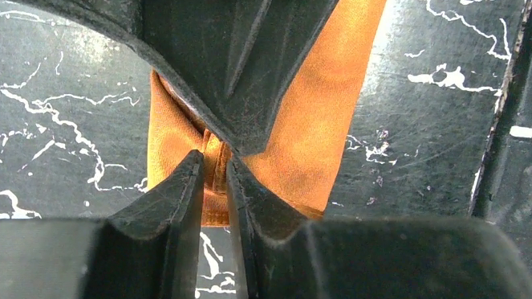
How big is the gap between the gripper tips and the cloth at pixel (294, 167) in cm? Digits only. 4.4
